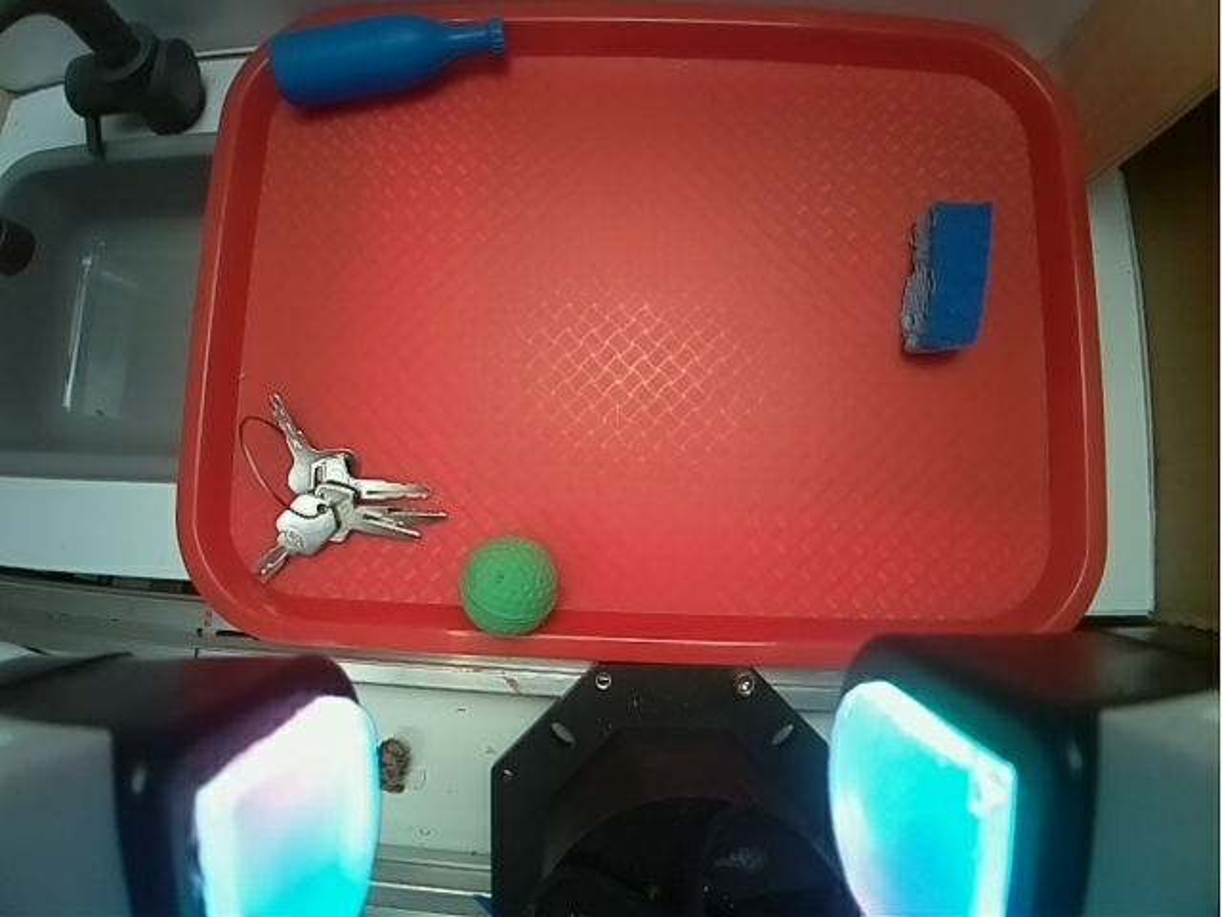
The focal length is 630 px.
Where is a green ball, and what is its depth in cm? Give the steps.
Position in the image: (508, 581)
Edges: (508, 537), (508, 635)
Span in the image = 635 - 537 = 98 px
Actual span ≈ 4.1 cm
Depth = focal length · actual span / span in the image = 630 · 4.1 / 98 = 26.4 cm
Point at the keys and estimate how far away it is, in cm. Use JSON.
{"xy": [317, 509], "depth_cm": 28.5}
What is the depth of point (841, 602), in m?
0.285
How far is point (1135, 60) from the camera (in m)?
0.254
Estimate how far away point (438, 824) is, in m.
0.282
